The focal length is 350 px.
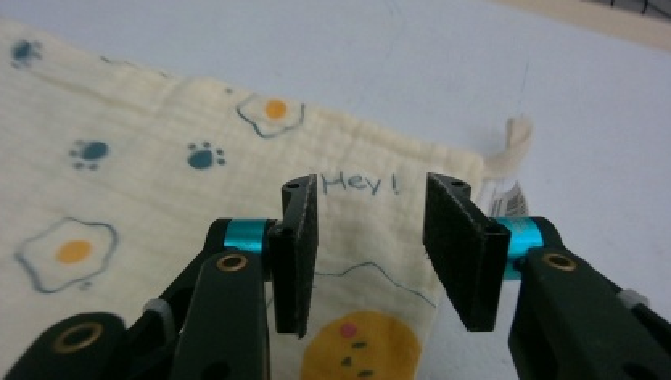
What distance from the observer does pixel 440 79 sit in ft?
0.592

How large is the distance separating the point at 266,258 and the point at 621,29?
268mm

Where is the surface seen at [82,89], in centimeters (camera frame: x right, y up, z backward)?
(-12.1, 4.8, -16.6)

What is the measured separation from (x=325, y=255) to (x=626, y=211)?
0.414 ft

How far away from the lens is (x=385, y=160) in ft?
0.498

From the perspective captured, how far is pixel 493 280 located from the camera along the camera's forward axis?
2.84 inches

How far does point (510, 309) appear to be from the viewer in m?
0.111

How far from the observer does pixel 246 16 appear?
0.201 metres

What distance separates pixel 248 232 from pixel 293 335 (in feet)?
0.171

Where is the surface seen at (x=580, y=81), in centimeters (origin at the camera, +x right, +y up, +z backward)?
(13.0, 5.8, -18.5)

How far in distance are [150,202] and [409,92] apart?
0.417ft

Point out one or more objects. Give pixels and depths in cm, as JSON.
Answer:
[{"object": "corner loop tag", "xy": [515, 140], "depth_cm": 16.1}]

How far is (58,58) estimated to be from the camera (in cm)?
17.7

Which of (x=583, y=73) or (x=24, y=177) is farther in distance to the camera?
(x=583, y=73)

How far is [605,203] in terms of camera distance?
14.5cm

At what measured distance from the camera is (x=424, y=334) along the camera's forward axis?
0.378 feet

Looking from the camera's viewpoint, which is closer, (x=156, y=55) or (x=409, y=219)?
(x=409, y=219)
